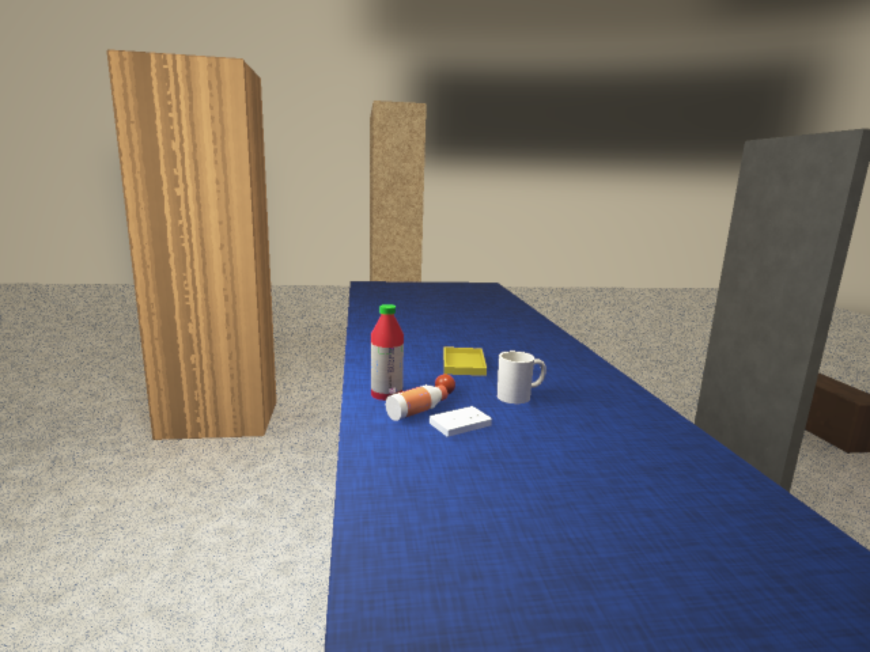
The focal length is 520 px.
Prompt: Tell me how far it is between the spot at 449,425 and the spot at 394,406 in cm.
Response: 10.8

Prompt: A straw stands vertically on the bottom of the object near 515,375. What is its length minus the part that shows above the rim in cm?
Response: 8.6

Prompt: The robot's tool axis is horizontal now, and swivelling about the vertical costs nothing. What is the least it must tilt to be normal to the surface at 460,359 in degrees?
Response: 88

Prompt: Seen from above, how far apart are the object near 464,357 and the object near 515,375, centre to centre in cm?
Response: 21.8

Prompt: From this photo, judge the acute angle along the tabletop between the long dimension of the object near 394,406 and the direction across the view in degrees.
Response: 42

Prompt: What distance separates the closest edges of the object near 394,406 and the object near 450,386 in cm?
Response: 1.8

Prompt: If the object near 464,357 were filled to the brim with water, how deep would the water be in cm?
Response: 1.4

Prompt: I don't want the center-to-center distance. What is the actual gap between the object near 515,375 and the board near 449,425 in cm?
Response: 9.1

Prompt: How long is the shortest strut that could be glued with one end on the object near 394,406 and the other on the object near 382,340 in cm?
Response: 4.8

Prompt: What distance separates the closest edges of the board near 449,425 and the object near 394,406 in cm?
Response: 3.0

